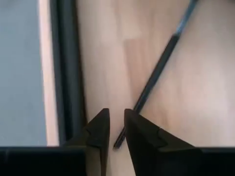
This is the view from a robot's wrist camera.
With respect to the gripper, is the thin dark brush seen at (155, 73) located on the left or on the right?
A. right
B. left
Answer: A
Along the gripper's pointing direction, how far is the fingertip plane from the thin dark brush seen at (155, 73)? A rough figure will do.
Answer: 1 in
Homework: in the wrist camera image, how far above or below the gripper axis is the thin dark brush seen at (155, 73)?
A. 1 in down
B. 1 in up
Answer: B
